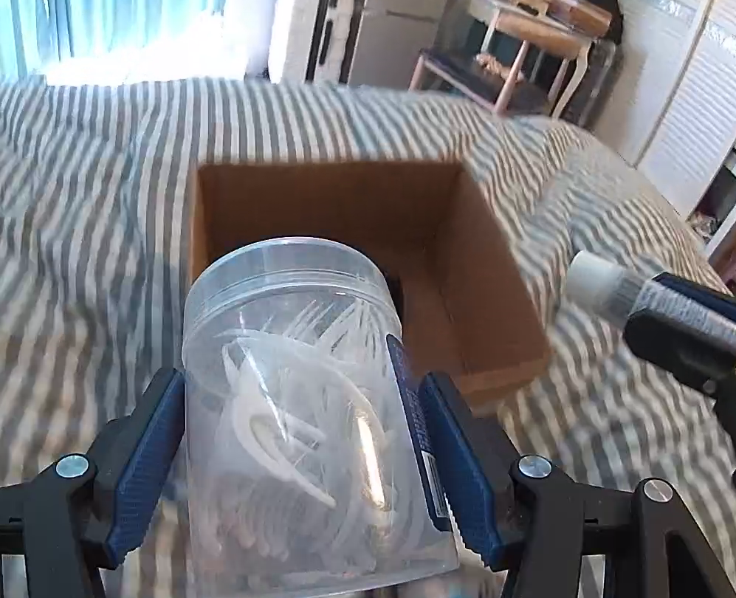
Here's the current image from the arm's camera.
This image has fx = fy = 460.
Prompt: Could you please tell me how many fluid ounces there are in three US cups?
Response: 24 fluid ounces

Prompt: What's the camera's distance to pixel (518, 346) (cm)? Answer in JSON.
Response: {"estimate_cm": 31}

Prompt: Are the camera and the box at (475, 266) separated by more than 62 cm? Answer in JSON.
Response: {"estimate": false}

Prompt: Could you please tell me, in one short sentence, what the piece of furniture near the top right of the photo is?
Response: It is a wooden chair with a dark seat.

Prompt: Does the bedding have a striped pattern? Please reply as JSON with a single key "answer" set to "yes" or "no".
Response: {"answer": "yes"}

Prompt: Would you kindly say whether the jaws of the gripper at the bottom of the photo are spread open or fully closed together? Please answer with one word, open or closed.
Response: Open

